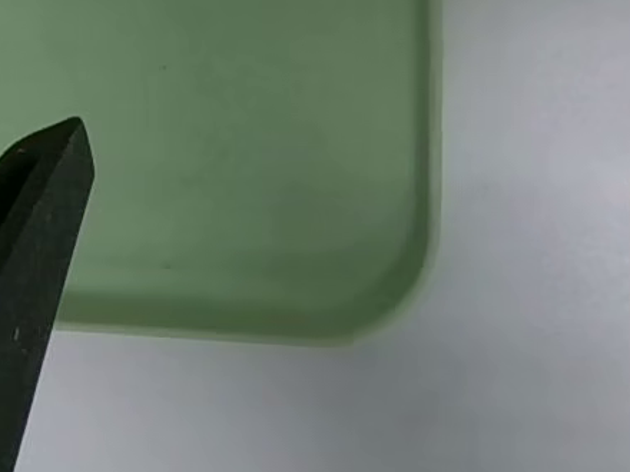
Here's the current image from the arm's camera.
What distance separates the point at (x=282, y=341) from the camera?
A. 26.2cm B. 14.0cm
A

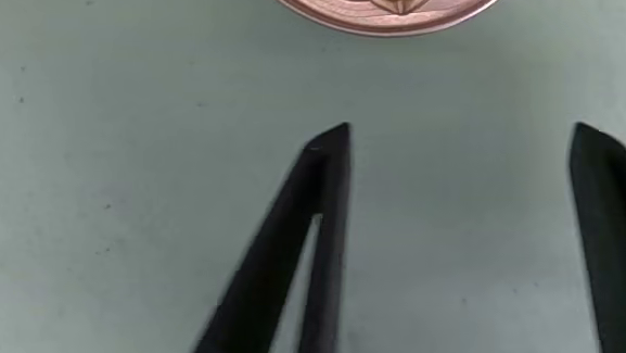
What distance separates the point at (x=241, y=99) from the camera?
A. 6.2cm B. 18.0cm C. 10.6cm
B

